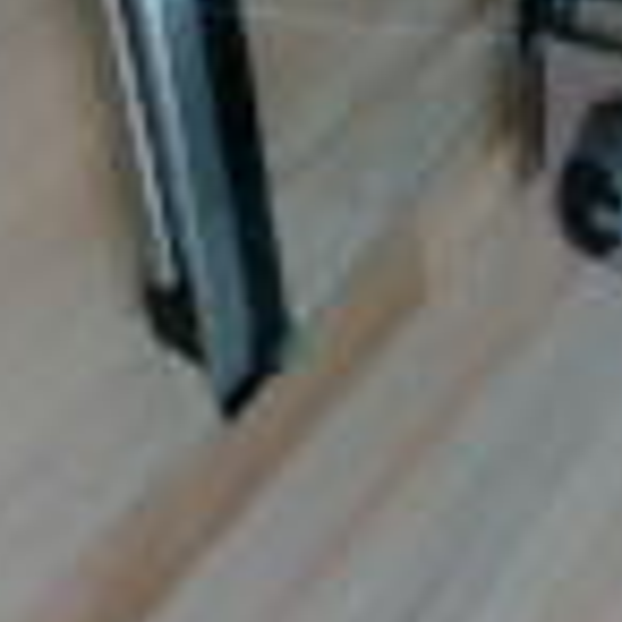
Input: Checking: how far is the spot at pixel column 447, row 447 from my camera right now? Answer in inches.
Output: I'd say 17.4 in.
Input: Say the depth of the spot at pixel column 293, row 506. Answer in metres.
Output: Somewhere near 0.378 m.
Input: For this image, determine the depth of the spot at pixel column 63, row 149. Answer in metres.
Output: Maybe 0.282 m.
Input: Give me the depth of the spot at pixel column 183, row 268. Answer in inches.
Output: 11.6 in from the camera.
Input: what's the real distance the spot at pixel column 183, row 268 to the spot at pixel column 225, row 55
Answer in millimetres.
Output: Approximately 45 mm.
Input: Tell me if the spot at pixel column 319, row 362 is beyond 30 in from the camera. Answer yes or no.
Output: no
